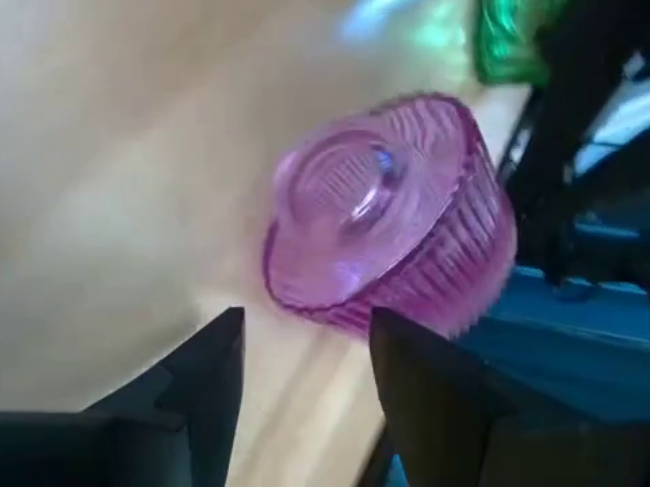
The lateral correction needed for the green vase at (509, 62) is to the right.
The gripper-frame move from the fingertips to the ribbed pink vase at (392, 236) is 2.4 centimetres to the right, 1.8 centimetres up and 1.4 centimetres forward.
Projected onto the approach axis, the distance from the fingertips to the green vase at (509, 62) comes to 16.6 centimetres.
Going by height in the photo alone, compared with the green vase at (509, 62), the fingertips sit lower.
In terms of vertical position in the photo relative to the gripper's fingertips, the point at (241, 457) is further down.
